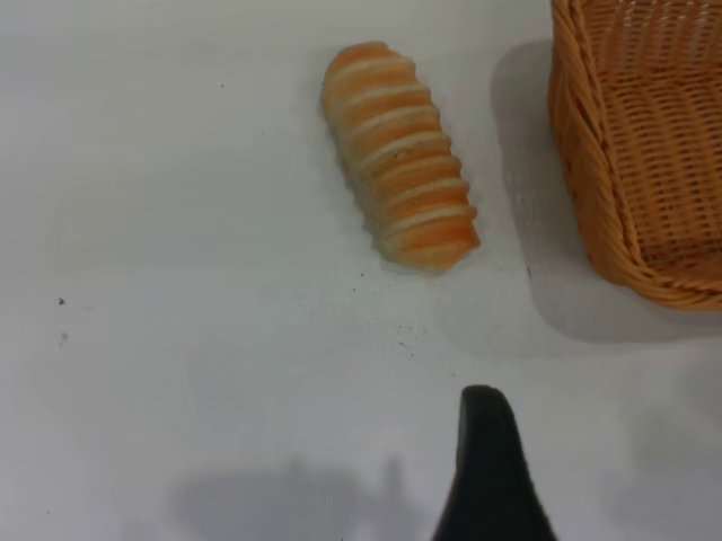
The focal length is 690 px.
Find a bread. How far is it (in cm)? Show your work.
Pixel: (398, 170)
Endpoints: (351, 46), (445, 270)
Size in pixels = √((445 - 351)² + (270 - 46)²) = 243 px
Actual size ≈ 14.7 cm
Depth = focal length × actual size / size in pixels = 690 × 14.7 / 243 = 41.7 cm
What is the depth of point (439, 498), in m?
0.091
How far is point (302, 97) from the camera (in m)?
0.440
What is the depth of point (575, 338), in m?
0.413
